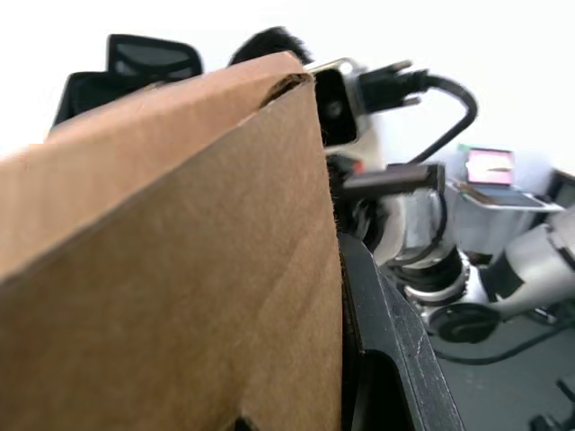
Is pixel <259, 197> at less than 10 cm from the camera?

Yes.

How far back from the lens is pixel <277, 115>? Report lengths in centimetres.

6.9 cm.

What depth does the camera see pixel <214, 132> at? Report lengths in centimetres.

6.1 cm.

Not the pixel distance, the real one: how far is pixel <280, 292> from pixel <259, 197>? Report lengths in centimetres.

1.9 cm.

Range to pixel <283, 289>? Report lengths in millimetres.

69 mm.

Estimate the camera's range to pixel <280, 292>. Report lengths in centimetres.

6.9 cm.

